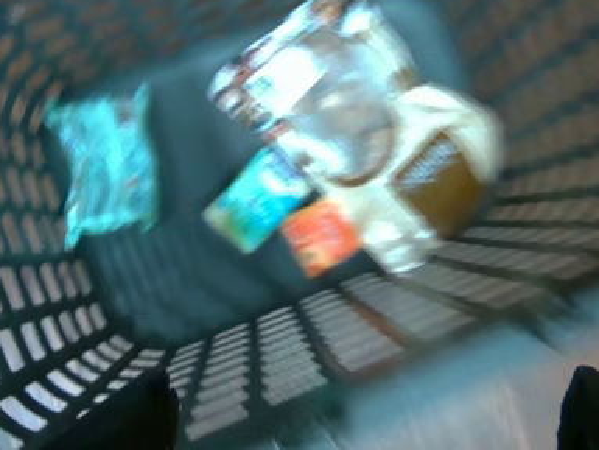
Checking pixel x=161, y=200 against pixel x=55, y=371, the one with less depth is pixel x=55, y=371.
Relative to the camera, pixel x=325, y=281 sits at a depth of 42.3cm.
Between pixel x=55, y=371 and pixel x=325, y=281, the distance is 20.5cm.
When pixel x=252, y=218 and pixel x=33, y=248 are compared by camera distance, the farther is pixel x=252, y=218.
The z-distance from the camera to pixel x=59, y=44 is 36.5cm.
